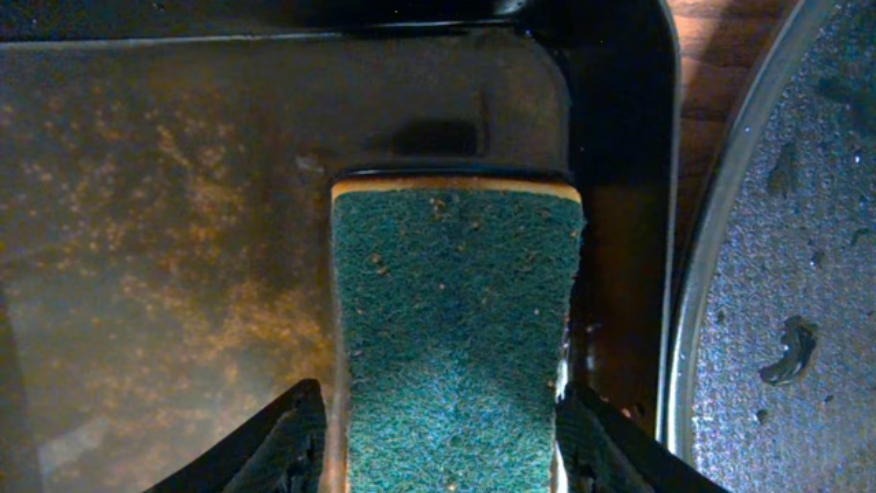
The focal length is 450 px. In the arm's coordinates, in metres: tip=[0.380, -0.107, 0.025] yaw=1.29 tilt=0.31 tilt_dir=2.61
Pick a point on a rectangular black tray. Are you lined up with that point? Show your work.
Rectangular black tray: at (163, 206)
Going straight down, the gripper lands at: (436, 405)
Error right in the image ~ -0.069 m
Error up in the image ~ 0.040 m
Image right, in the arm's axes = (cos(yaw), sin(yaw)) = (cos(1.29), sin(1.29)) = (0.277, 0.961)
Image up, in the arm's axes = (-sin(yaw), cos(yaw)) = (-0.961, 0.277)
Move = error right * image right + error up * image up = -0.069 * (0.277, 0.961) + 0.040 * (-0.961, 0.277) = (-0.058, -0.055) m
New position = tip + move = (0.380, -0.107) + (-0.058, -0.055) = (0.322, -0.162) m
Distance to move = sqrt((-0.058)**2 + (-0.055)**2) = 0.080 m
Lined up (within 0.02 m)? 0.080 >= 0.02, so no
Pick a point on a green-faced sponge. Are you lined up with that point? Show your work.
Green-faced sponge: at (452, 329)
Going straight down, the gripper lands at: (436, 405)
Error right in the image ~ 0.002 m
Error up in the image ~ 0.018 m
Image right, in the arm's axes = (cos(yaw), sin(yaw)) = (cos(1.29), sin(1.29)) = (0.277, 0.961)
Image up, in the arm's axes = (-sin(yaw), cos(yaw)) = (-0.961, 0.277)
Move = error right * image right + error up * image up = 0.002 * (0.277, 0.961) + 0.018 * (-0.961, 0.277) = (-0.017, 0.007) m
New position = tip + move = (0.380, -0.107) + (-0.017, 0.007) = (0.363, -0.100) m
Distance to move = sqrt((-0.017)**2 + 0.007**2) = 0.018 m
Lined up (within 0.02 m)? 0.018 < 0.02, so yes
